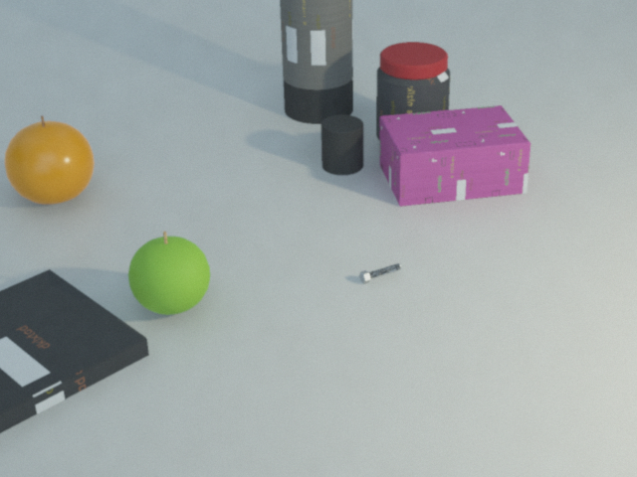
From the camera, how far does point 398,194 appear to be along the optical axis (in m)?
1.010

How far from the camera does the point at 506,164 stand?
1007mm

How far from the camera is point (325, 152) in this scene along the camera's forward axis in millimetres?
1063

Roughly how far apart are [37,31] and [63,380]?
0.777 meters

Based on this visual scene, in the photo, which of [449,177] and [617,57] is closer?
[449,177]

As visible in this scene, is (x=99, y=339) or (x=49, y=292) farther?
(x=49, y=292)

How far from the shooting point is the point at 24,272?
36.55 inches

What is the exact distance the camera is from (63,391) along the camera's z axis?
30.64 inches

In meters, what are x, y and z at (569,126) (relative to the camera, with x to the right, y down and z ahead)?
(0.267, -0.119, 1.152)

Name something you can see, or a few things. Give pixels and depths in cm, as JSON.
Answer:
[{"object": "bolt", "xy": [377, 272], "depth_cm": 90.4}, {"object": "cylinder", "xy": [341, 144], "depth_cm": 104.9}, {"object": "box", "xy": [453, 155], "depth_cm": 99.3}, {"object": "jar", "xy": [411, 79], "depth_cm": 106.5}]

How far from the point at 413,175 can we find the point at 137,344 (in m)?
0.318

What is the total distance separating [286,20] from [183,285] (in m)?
0.396

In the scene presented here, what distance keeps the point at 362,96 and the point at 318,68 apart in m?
0.108

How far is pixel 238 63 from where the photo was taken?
132.5cm

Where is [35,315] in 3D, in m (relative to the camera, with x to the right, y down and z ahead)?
(-0.218, 0.059, 0.845)

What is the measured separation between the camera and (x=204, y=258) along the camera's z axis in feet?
2.818

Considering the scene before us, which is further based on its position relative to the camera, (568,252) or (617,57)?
(617,57)

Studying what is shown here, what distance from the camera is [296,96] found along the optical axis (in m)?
1.163
